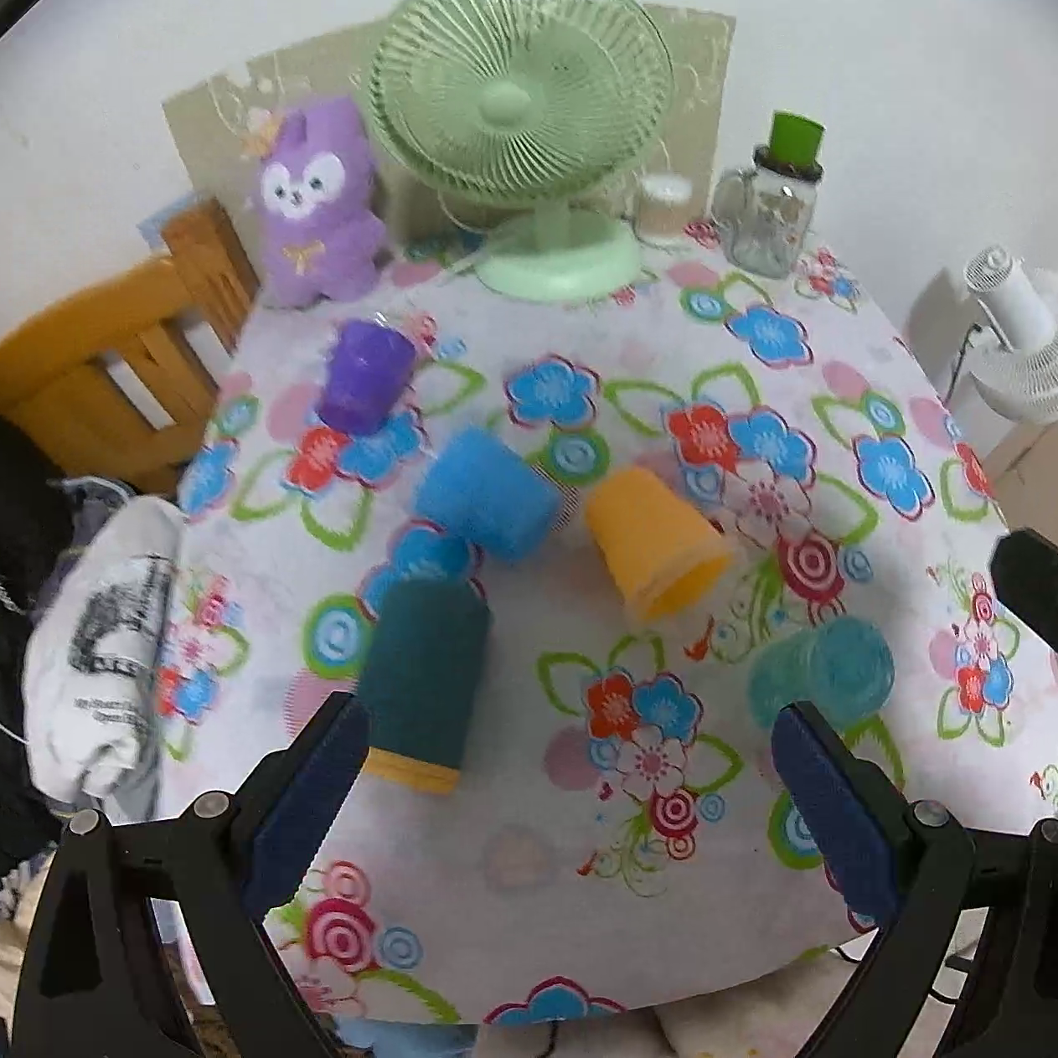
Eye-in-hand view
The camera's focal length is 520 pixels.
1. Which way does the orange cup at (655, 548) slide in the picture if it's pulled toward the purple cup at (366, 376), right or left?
Left
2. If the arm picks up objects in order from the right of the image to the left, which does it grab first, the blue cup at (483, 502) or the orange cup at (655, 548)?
The orange cup
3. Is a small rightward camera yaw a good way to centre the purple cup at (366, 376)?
No
